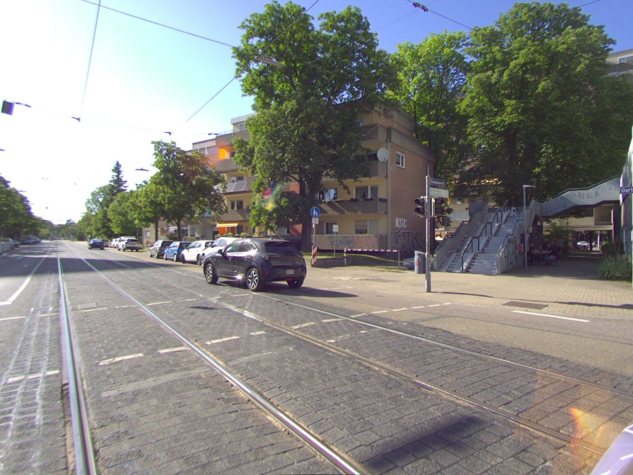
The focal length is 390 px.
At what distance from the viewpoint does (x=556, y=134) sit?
29.8 meters

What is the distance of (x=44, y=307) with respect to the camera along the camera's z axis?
8.24 m

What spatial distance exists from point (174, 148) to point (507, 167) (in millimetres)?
29667

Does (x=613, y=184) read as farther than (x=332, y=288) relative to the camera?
Yes

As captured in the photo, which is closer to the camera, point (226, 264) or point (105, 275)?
point (226, 264)

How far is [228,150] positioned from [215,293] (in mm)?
38325

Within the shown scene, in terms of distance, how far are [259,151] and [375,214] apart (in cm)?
1091

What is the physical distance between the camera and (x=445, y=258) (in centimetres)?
2108

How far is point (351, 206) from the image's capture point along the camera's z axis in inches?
1227

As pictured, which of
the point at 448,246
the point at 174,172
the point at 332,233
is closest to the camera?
the point at 448,246

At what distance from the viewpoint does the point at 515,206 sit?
33825 millimetres

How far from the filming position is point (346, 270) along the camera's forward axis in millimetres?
18456

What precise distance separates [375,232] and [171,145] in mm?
20776

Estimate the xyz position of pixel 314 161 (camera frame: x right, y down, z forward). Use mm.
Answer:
(-127, -4818, 25775)

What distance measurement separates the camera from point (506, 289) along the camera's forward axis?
40.7 feet

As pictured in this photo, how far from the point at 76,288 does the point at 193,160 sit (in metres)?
27.5

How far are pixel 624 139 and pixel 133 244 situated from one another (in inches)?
2020

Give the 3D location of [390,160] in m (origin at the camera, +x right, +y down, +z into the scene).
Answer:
(5.86, -5.80, 30.79)

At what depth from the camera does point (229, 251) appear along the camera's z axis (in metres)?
12.6

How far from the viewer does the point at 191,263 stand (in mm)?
22302

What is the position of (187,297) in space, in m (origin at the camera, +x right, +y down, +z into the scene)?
(-3.09, 1.39, 9.49)

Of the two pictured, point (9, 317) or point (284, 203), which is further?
point (284, 203)

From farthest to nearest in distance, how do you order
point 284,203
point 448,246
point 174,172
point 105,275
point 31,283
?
point 174,172
point 284,203
point 448,246
point 105,275
point 31,283
